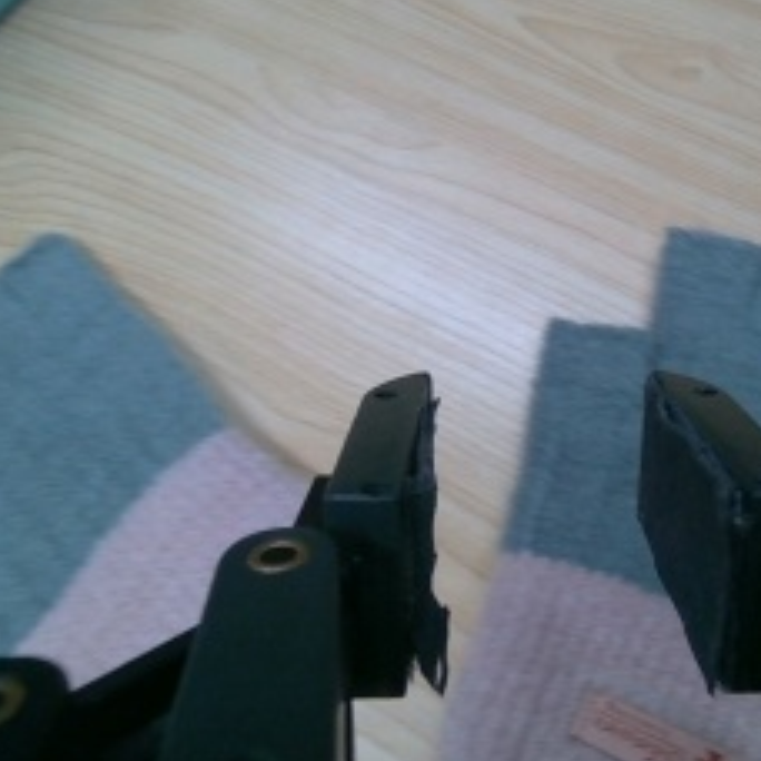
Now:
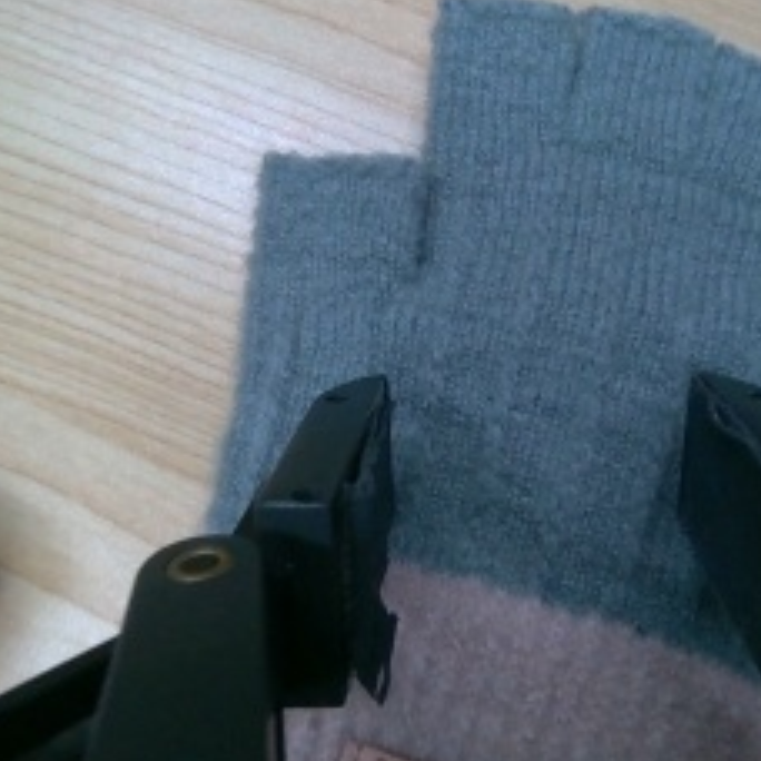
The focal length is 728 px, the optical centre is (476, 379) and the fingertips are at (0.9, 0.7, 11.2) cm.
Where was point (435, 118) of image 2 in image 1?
[661, 306]
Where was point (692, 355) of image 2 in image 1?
out of view
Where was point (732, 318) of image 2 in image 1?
out of view
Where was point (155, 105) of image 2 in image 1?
[475, 278]
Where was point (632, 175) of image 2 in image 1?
out of view
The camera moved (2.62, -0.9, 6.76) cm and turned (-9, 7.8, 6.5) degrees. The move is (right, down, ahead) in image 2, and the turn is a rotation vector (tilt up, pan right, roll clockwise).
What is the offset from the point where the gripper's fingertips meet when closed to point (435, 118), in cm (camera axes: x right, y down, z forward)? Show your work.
Same point in image 1: (661, 306)
Lens distortion: small
Corrected for the turn = (661, 306) rotated by (9, -7.8, -6.5) degrees = (546, 176)
Parallax in x = 546 - 435 = 111 px
Pixels from centre = 546 - 476 = 70 px
Depth = (focal length · move right - pixels from centre · move ahead) / parallax = (728 · 2.62 - 70 · 6.76) / 111 = (1907.36 - 473.2) / 111 = 1434.16 / 111 = 12.9 cm
Right of the camera = (x - centre x) · depth / focal length = (435 - 476) · 12.9 / 728 = -0.7 cm
Down from the camera = (y - centre y) · depth / focal length = (118 - 379) · 12.9 / 728 = -4.6 cm
From the fingertips = (right, down, depth) - fingertips = (-0.7, -4.6, 12.9) - (0.9, 0.7, 11.2) = (-1.6, -5.3, 1.7) cm
Between the fingers? no
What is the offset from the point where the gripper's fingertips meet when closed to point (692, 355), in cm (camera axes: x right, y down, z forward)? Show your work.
Same point in image 1: out of view, so can't triangulate
Depth by eye ≈ 10.3 cm
Right of the camera = (x - centre x) · depth / focal length = (692 - 476) · 10.3 / 728 = 3.1 cm
Down from the camera = (y - centre y) · depth / focal length = (355 - 379) · 10.3 / 728 = -0.3 cm
From the fingertips = (right, down, depth) - fingertips = (3.1, -0.3, 10.3) - (0.9, 0.7, 11.2) = (2.2, -1.0, -0.9) cm
Between the fingers? maybe
